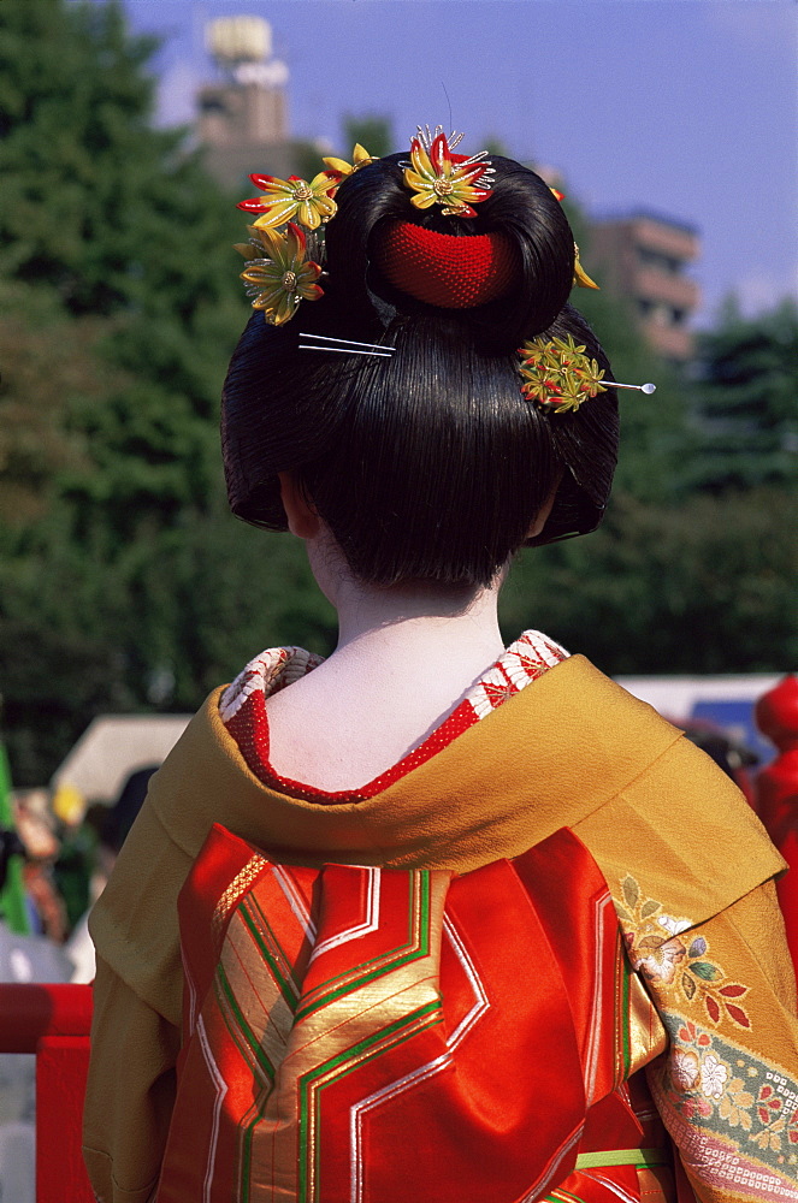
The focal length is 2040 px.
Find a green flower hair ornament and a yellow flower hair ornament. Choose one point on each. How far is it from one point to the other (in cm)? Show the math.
Green flower hair ornament: pixel (559, 374), depth ≈ 136.9 cm
Yellow flower hair ornament: pixel (279, 272), depth ≈ 138.9 cm
Offset in the image plane ≈ 20.2 cm
Depth offset = 138.9 - 136.9 = 2.0 cm
Distance = √(offset in the image plane² + depth offset²) = √(20.2² + 2.0²) = 20.3 cm
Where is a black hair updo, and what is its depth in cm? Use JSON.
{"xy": [424, 404], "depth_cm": 133.9}
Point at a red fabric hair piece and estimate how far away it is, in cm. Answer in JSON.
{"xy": [447, 265], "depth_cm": 134.3}
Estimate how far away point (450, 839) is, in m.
1.33
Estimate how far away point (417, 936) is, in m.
1.29
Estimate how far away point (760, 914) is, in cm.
134.7
